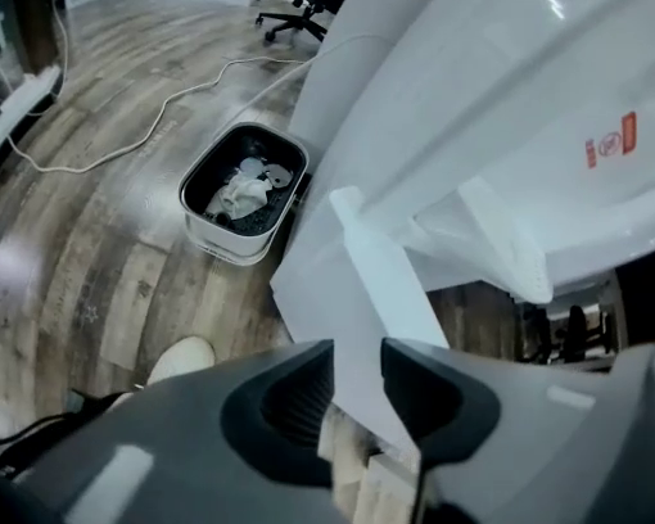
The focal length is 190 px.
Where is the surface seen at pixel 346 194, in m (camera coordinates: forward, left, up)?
(0.126, -0.012, 0.046)

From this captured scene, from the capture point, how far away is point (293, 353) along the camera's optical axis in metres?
0.10

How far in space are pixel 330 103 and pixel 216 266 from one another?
42.3 cm

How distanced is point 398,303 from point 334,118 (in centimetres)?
35.6

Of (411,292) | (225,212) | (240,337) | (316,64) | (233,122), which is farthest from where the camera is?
(233,122)

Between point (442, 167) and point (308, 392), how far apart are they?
0.438 ft

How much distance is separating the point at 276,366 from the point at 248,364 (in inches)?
0.59

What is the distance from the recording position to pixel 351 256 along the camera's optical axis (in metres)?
0.12

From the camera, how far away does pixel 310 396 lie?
10.1 cm

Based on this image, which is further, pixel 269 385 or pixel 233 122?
pixel 233 122

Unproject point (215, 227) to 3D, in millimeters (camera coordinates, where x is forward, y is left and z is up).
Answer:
(293, 182, 52)

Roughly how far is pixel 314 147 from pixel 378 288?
0.39m

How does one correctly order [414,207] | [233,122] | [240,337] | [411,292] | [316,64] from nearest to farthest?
[414,207]
[411,292]
[316,64]
[240,337]
[233,122]

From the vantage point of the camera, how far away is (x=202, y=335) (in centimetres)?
39.3

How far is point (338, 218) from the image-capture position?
0.401 feet

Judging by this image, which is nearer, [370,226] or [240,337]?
[370,226]

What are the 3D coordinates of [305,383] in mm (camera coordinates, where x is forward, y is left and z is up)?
(96, 13, -65)

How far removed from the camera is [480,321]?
0.75 m

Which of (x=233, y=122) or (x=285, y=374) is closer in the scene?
(x=285, y=374)

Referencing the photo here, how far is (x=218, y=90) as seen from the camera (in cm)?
54.7

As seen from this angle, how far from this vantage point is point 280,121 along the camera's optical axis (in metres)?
0.60

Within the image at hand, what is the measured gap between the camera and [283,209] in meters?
0.32

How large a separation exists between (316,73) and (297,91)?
24.43 inches
